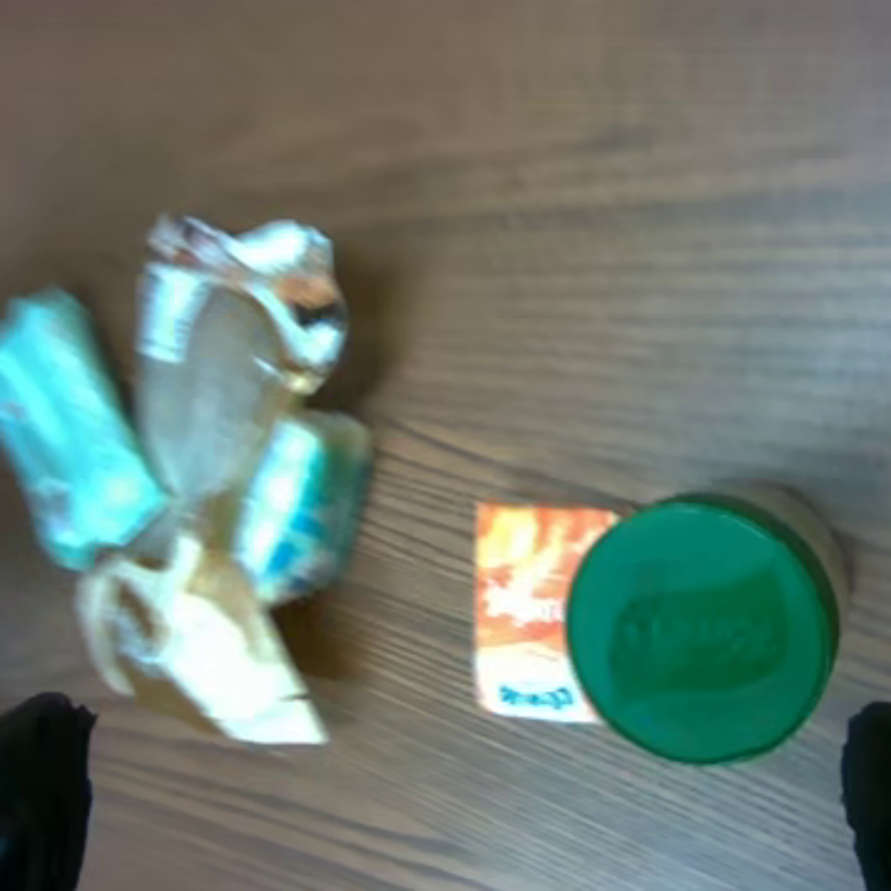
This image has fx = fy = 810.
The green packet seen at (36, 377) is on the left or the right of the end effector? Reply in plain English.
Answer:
Left, judging by the image.
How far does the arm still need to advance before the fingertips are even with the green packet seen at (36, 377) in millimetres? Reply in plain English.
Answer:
I'd say 297 mm.
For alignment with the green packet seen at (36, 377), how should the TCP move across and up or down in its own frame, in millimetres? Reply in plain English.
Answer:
Move 222 mm to the left and 62 mm down.
